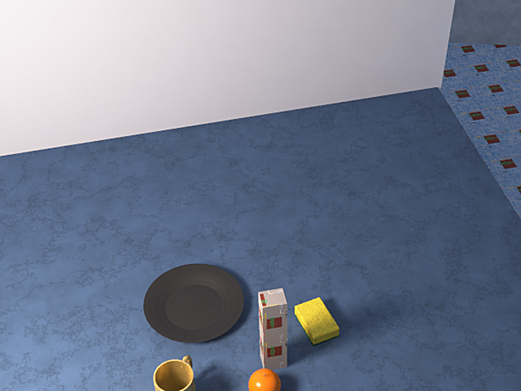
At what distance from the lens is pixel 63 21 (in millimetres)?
2041

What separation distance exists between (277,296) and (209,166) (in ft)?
2.173

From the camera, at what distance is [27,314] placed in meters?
1.887

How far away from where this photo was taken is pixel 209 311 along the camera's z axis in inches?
73.98

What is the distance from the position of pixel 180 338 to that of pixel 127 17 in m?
0.793

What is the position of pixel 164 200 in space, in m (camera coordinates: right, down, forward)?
(-0.239, 0.013, 2.137)

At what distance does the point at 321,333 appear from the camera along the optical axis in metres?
1.799

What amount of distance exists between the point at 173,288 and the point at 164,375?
0.279m

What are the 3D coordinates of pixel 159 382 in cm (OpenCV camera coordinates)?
(-19.9, 36.7, 168.1)

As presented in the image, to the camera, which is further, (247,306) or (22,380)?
(247,306)

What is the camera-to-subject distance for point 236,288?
6.251 feet

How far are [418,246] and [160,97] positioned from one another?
0.778 metres

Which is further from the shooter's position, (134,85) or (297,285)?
(134,85)

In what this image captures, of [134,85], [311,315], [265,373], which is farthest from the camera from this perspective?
[134,85]

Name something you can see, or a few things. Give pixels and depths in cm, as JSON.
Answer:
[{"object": "sponge", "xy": [317, 321], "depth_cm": 182.2}, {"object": "plate", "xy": [194, 303], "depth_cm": 189.6}]

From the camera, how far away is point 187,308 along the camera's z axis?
188.7 cm

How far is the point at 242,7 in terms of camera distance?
2.126 metres

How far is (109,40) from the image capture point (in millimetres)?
2104
